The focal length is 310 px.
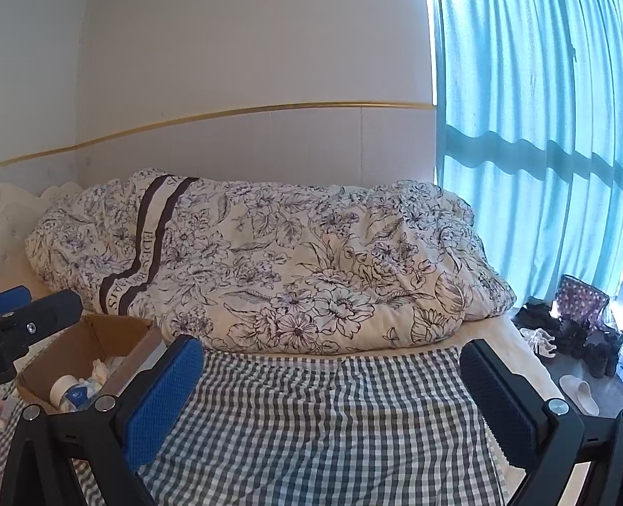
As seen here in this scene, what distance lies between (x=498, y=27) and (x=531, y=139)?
1.948ft

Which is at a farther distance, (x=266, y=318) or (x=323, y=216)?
(x=323, y=216)

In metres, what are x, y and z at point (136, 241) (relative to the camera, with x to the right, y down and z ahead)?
(-0.599, -0.036, 0.939)

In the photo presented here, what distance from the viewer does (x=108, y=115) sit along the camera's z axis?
1.37m

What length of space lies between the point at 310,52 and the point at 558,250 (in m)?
1.65

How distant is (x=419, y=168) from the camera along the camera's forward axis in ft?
4.16

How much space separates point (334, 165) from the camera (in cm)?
131.4

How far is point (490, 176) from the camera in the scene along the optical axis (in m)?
1.29

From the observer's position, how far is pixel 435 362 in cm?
54.7

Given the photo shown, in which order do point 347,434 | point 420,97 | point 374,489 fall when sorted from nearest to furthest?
point 374,489, point 347,434, point 420,97

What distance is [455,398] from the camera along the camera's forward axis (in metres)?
0.46

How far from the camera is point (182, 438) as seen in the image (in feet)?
1.41

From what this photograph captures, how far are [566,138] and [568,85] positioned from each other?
300 mm

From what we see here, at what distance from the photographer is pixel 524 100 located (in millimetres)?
1102

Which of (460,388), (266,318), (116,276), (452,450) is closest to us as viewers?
(452,450)

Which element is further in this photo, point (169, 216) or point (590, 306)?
point (590, 306)

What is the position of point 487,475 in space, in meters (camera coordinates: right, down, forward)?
(0.241, 0.319, 0.300)

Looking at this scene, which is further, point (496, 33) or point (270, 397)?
point (496, 33)

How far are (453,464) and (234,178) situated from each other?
4.468 ft

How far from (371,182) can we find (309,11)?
857mm

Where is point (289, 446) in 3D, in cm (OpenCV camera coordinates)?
(-4.0, 30.8, 42.5)

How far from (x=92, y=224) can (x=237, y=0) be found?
1.20 metres

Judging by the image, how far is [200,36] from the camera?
1180 millimetres
